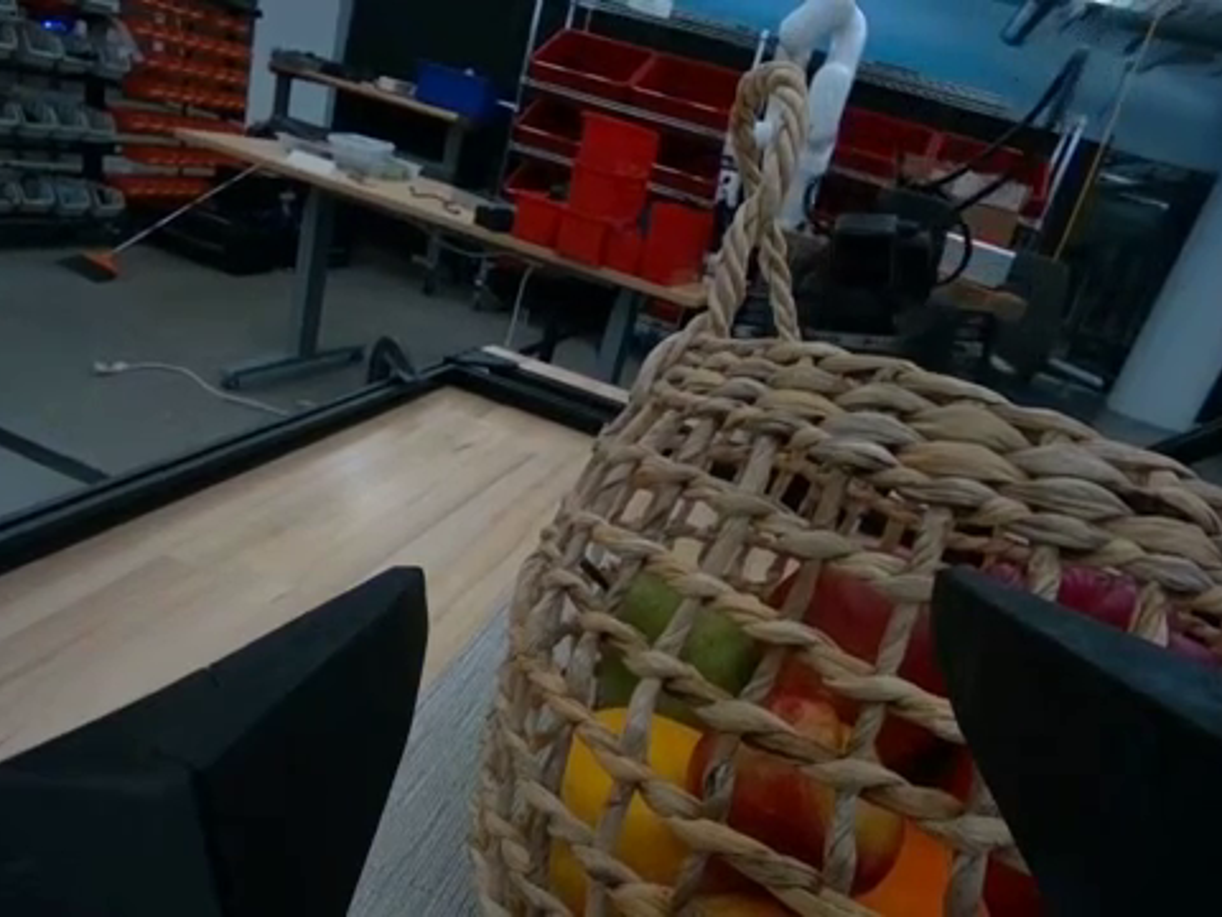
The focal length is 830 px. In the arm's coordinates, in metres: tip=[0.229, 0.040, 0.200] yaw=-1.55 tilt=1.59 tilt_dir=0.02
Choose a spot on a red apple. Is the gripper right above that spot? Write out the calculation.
Red apple: pixel (782, 803)
Going straight down, the gripper lands: below the picture
Error right in the picture ≈ 0.042 m
Error up in the picture ≈ 0.042 m
Picture right, in the arm's axes = (cos(yaw), sin(yaw)) = (cos(-1.55), sin(-1.55)) = (0.021, -1.000)
Picture up, in the arm's axes = (-sin(yaw), cos(yaw)) = (1.000, 0.021)
Move = error right × picture right + error up × picture up = 0.042 × (0.021, -1.000) + 0.042 × (1.000, 0.021) = (0.043, -0.041) m
Goal = tip + move = (0.229, 0.040) + (0.043, -0.041) = (0.272, -0.001) m
Length of the move = √(0.043² + (-0.041)²) = 0.059 m
Lined up (within 0.02 m)? 0.059 ≥ 0.02, so no
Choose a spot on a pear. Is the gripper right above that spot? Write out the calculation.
Pear: pixel (721, 650)
Going straight down, the gripper lands: below the picture
Error right in the picture ≈ 0.025 m
Error up in the picture ≈ 0.065 m
Picture right, in the arm's axes = (cos(yaw), sin(yaw)) = (cos(-1.55), sin(-1.55)) = (0.021, -1.000)
Picture up, in the arm's axes = (-sin(yaw), cos(yaw)) = (1.000, 0.021)
Move = error right × picture right + error up × picture up = 0.025 × (0.021, -1.000) + 0.065 × (1.000, 0.021) = (0.066, -0.024) m
Goal = tip + move = (0.229, 0.040) + (0.066, -0.024) = (0.295, 0.016) m
Length of the move = √(0.066² + (-0.024)²) = 0.070 m
Lined up (within 0.02 m)? 0.070 ≥ 0.02, so no
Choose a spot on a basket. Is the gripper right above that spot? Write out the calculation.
Basket: pixel (800, 462)
Going straight down, the gripper lands: below the picture
Error right in the picture ≈ 0.035 m
Error up in the picture ≈ 0.090 m
Picture right, in the arm's axes = (cos(yaw), sin(yaw)) = (cos(-1.55), sin(-1.55)) = (0.021, -1.000)
Picture up, in the arm's axes = (-sin(yaw), cos(yaw)) = (1.000, 0.021)
Move = error right × picture right + error up × picture up = 0.035 × (0.021, -1.000) + 0.090 × (1.000, 0.021) = (0.091, -0.033) m
Goal = tip + move = (0.229, 0.040) + (0.091, -0.033) = (0.320, 0.007) m
Length of the move = √(0.091² + (-0.033)²) = 0.097 m
Lined up (within 0.02 m)? 0.097 ≥ 0.02, so no
